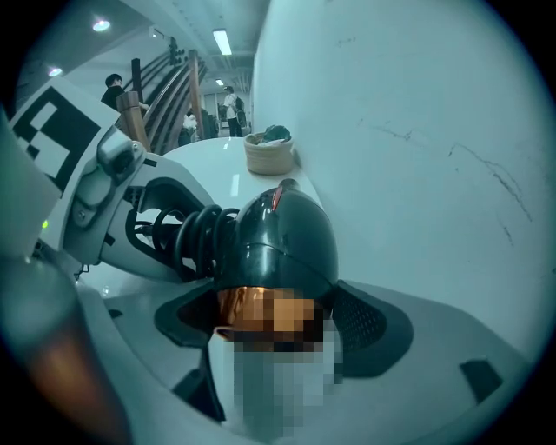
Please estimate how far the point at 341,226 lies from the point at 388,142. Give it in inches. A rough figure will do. 6 inches
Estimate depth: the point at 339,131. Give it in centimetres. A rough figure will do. 20 centimetres
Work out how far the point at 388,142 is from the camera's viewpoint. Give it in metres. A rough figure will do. 0.12 metres
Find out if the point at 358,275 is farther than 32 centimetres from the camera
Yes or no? no
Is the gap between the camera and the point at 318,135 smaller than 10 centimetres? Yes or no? no
